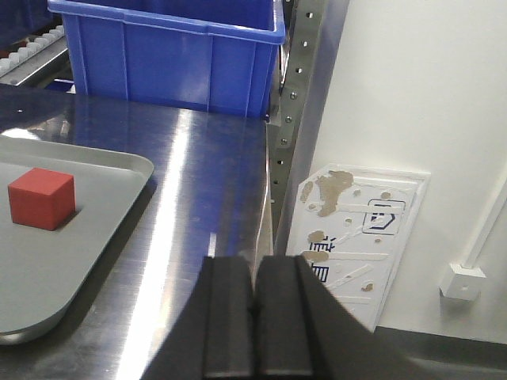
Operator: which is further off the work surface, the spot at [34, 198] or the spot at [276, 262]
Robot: The spot at [276, 262]
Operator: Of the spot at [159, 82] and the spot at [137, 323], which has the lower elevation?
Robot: The spot at [137, 323]
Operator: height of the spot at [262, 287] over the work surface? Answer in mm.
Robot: 144mm
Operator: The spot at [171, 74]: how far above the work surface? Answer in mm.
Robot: 49mm
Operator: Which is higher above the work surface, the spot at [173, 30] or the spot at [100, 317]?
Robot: The spot at [173, 30]
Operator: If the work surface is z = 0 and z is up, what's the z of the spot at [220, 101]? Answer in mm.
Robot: 15mm
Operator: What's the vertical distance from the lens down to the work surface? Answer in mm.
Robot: 213mm
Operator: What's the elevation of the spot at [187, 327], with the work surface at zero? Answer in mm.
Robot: 144mm
